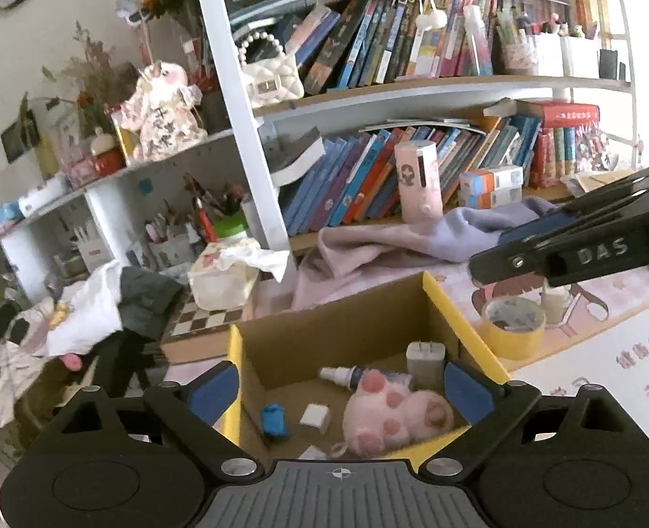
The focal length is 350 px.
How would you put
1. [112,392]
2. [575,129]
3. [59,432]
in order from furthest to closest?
[575,129] > [112,392] > [59,432]

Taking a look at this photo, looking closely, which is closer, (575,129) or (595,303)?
(595,303)

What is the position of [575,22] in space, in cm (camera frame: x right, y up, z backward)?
(54.1, 54.9, -48.4)

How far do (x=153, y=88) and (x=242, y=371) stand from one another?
20.00 inches

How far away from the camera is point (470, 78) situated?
0.573m

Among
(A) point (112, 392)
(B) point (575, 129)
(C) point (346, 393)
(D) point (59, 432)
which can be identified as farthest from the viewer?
(B) point (575, 129)

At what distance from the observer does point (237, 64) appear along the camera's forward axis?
522 mm

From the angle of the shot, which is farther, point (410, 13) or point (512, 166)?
point (512, 166)

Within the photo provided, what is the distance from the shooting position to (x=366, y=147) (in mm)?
688

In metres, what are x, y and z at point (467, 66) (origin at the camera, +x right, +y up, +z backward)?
(0.288, 0.413, -0.600)

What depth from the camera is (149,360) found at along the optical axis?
2.000ft

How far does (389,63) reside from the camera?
0.612 metres

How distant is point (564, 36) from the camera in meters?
0.494

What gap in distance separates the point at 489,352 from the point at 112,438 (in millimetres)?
277

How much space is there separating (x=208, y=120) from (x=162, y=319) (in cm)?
40.3

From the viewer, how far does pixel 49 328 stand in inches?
21.67

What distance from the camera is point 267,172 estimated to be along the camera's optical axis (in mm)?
621

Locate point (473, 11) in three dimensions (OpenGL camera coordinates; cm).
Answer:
(28.7, 51.4, -52.3)

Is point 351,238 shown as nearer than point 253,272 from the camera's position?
No

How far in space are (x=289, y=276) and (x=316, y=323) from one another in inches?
11.20

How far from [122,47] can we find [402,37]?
0.642 meters

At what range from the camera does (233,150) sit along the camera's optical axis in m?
0.846

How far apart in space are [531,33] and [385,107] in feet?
1.317
